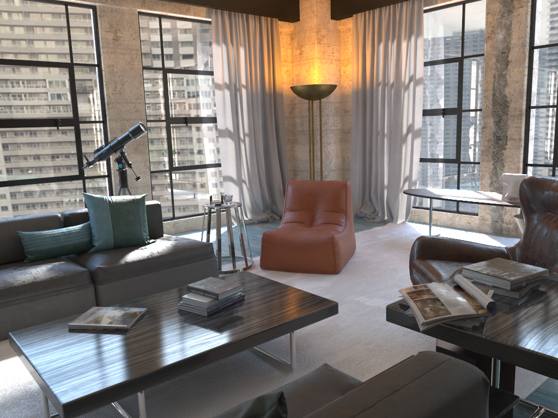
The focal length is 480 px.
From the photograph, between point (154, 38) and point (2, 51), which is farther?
point (154, 38)

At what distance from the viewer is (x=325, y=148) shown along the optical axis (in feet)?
23.3

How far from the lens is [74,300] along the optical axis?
3.39 metres

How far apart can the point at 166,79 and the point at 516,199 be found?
420 centimetres

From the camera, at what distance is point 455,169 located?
19.8 feet

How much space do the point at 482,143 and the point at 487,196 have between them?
3.02ft

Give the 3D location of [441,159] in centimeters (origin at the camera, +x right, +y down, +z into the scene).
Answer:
(207, -63, 615)

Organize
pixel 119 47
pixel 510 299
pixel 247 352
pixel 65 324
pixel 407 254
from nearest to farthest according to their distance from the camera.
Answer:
pixel 510 299 → pixel 65 324 → pixel 247 352 → pixel 407 254 → pixel 119 47

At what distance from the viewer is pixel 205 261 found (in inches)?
159

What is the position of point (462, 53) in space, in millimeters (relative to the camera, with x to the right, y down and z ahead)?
(2183, -1852, 5753)

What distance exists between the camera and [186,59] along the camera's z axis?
242 inches

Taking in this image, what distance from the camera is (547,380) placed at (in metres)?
2.45

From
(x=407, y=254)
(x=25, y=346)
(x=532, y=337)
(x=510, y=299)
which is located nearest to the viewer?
(x=532, y=337)

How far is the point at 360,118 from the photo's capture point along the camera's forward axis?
6685 millimetres

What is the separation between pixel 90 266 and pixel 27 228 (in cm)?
59

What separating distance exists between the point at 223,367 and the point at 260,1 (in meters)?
5.26

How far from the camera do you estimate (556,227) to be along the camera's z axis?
110 inches

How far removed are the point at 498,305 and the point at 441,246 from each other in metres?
1.26

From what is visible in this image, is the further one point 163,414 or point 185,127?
point 185,127

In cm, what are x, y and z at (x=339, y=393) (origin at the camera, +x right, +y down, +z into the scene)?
(21, 65, 171)

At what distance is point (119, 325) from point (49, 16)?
4.03 m

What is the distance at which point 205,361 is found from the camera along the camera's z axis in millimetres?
2188

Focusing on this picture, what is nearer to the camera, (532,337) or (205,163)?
(532,337)
